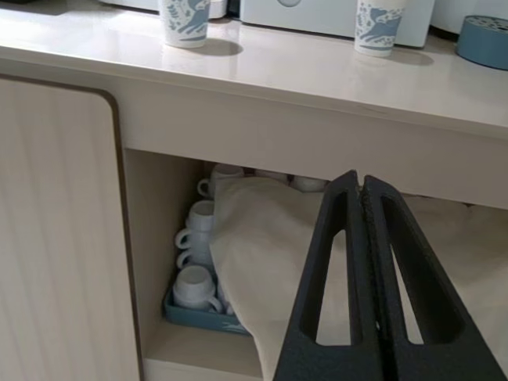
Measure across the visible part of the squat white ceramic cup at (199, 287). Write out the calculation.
Real size ≈ 7.4 cm
Endpoints: (197, 309), (202, 267)
Apparent size = √((202 − 197)² + (309 − 267)²) = 42 px
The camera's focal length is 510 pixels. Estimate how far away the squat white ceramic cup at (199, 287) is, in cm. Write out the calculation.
Depth = focal length × real size ÷ apparent size = 510 × 7.4 ÷ 42 = 89.9 cm
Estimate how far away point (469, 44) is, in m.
0.76
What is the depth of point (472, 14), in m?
0.82
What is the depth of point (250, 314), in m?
0.84
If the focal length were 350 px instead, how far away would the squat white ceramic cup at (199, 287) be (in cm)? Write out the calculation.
Depth = focal length × real size ÷ apparent size = 350 × 7.4 ÷ 42 = 61.7 cm
